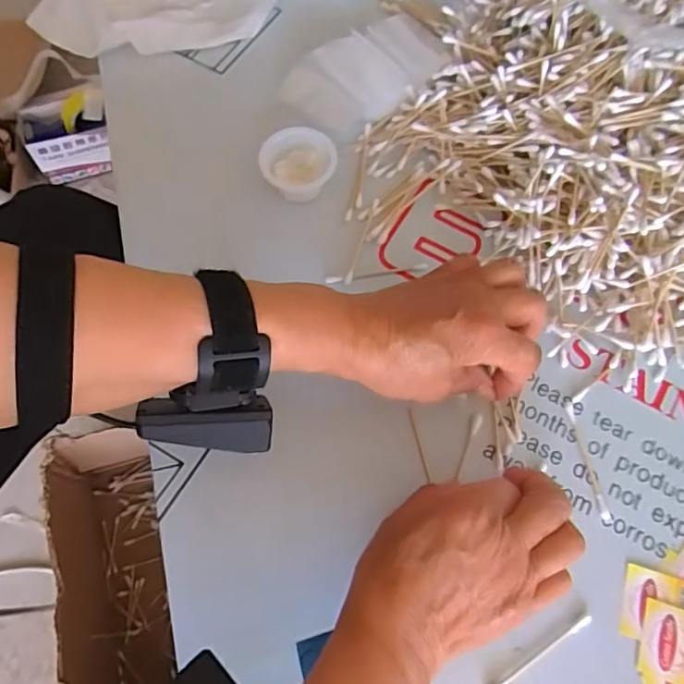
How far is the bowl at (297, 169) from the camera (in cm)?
42.0
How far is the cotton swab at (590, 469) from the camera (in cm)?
35.8
